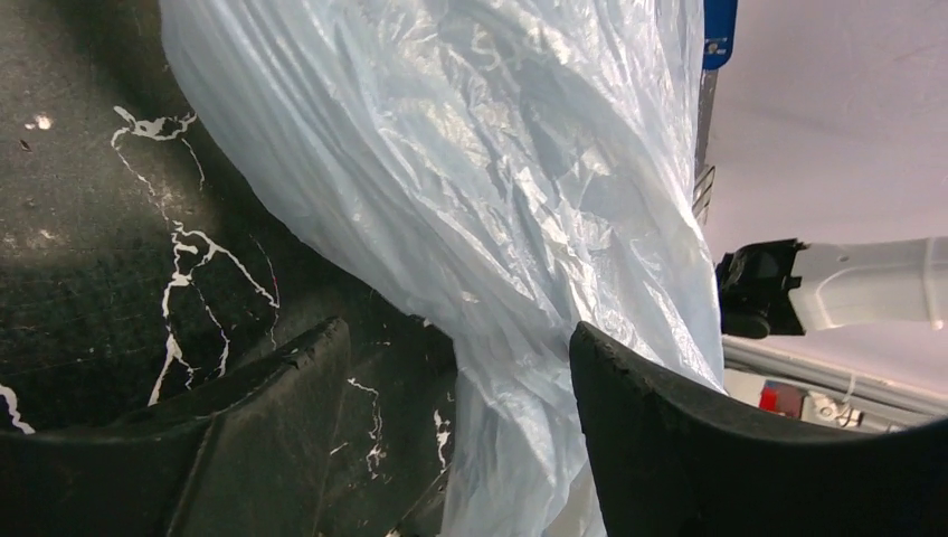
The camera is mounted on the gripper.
Along the direction of approach, how far does the trash bag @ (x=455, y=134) lie ahead of the tips (cm)?
2.8 centimetres.
